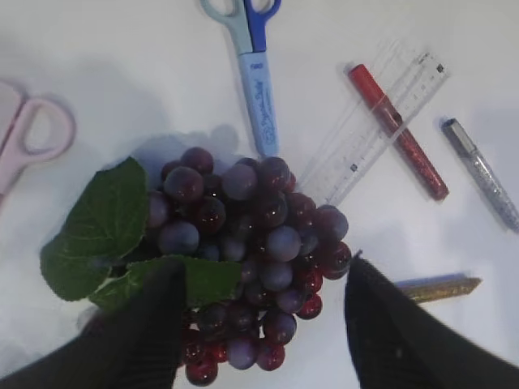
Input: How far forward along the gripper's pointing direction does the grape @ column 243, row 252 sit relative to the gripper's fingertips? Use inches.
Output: In the gripper's forward direction, the gap from the tips to the grape @ column 243, row 252 measures 3.5 in.
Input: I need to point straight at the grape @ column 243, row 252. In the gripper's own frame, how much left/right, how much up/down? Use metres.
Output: The alignment correction needed for the grape @ column 243, row 252 in the gripper's frame is 0.012 m to the left and 0.042 m down.
